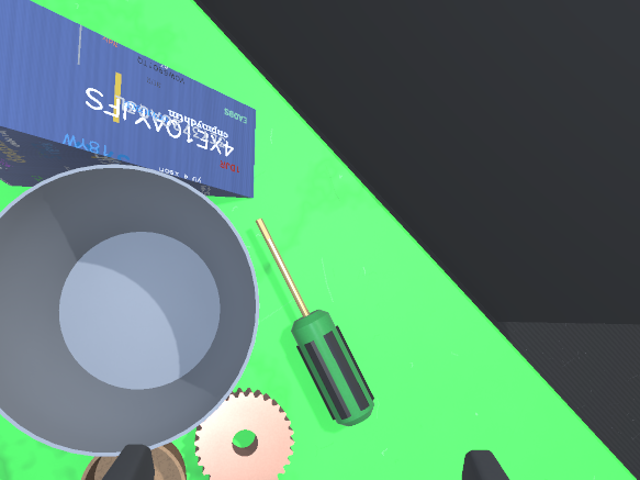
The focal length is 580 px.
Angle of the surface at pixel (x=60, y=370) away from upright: 11 deg
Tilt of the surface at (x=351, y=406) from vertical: 83 deg
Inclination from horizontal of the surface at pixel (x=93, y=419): 82 deg
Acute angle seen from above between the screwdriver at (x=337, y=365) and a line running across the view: 63 deg
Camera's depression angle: 77 deg
